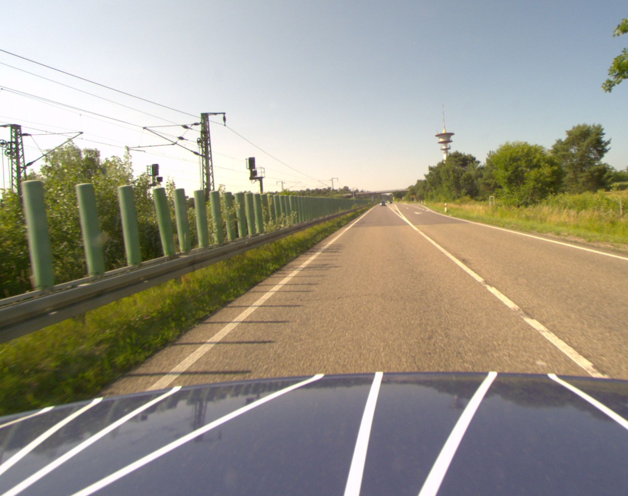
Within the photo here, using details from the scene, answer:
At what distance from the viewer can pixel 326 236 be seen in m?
15.6

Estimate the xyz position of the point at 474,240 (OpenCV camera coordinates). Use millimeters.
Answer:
(5590, -194, 10927)

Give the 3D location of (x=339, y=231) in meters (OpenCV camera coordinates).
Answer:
(1.54, -0.96, 19.00)

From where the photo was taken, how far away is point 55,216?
872 centimetres

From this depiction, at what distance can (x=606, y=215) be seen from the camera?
12336 mm

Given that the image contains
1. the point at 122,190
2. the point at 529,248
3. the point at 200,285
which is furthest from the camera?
the point at 122,190

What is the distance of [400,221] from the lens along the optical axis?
22.0 meters

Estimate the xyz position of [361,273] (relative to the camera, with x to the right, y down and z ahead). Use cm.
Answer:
(114, 58, 781)

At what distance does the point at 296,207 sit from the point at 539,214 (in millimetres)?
12341

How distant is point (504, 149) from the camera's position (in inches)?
839

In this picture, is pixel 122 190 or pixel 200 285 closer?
pixel 200 285

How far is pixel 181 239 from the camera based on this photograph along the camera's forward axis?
6.92 meters

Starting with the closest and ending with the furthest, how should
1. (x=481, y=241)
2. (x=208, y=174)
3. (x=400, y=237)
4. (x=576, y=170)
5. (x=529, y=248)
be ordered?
(x=529, y=248) < (x=481, y=241) < (x=400, y=237) < (x=208, y=174) < (x=576, y=170)

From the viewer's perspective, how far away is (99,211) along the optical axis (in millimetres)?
8958

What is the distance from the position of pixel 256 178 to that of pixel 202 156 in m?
12.2

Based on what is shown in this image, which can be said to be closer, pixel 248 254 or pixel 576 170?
pixel 248 254

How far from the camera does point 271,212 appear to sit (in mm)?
12005

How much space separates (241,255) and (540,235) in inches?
407

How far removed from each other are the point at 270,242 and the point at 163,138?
1915 centimetres

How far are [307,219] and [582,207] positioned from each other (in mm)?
13808

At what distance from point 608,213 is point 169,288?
1629 centimetres

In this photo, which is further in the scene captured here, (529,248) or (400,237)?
(400,237)

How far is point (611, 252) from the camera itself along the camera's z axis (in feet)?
24.6
